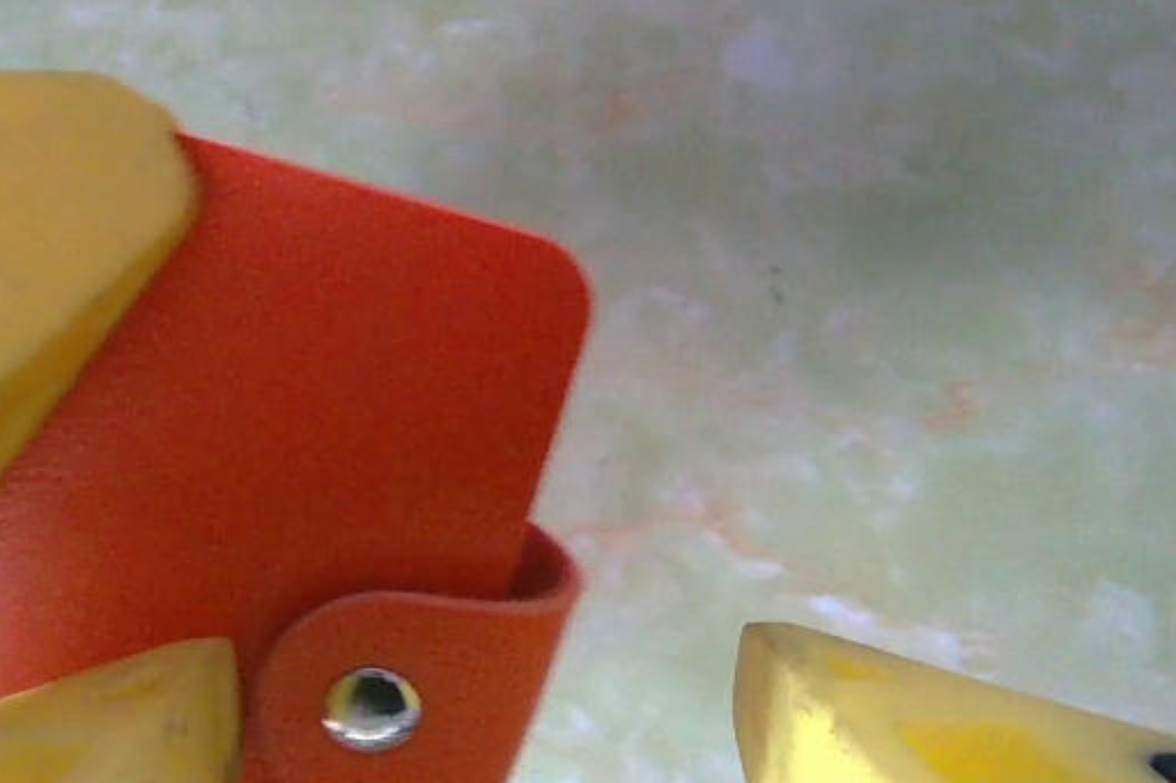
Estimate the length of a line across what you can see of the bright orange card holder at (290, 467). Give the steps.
Real span ≈ 5.6 cm
Opposite edges: (24, 456), (569, 615)
Span in pixels = √((569 − 24)² + (615 − 456)²) = 568 px
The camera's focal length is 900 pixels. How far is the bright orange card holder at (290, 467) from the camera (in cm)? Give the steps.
Depth = focal length × real span / span in pixels = 900 × 5.6 / 568 = 8.9 cm
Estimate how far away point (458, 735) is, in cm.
9.1
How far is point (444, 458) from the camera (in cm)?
8.9
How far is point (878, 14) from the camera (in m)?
0.240
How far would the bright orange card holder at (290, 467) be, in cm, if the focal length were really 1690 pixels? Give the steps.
Depth = focal length × real span / span in pixels = 1690 × 5.6 / 568 = 16.7 cm
